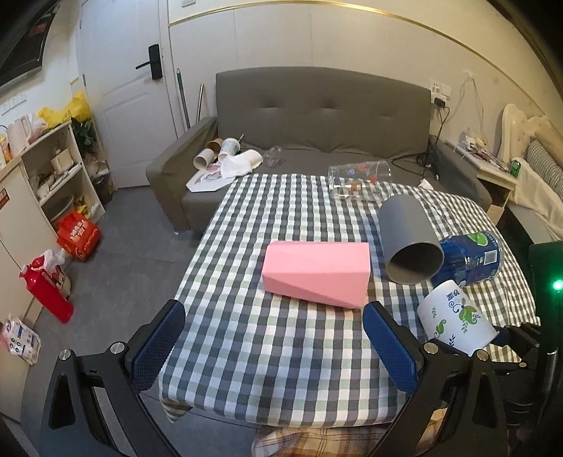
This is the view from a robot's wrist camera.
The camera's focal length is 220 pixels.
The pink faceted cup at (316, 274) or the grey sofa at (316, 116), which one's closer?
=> The pink faceted cup
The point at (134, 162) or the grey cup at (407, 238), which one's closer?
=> The grey cup at (407, 238)
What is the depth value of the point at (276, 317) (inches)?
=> 8.1 in
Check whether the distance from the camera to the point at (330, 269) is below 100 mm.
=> No
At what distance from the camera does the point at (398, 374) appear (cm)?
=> 6.4 cm
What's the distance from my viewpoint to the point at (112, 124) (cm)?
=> 111.8 cm
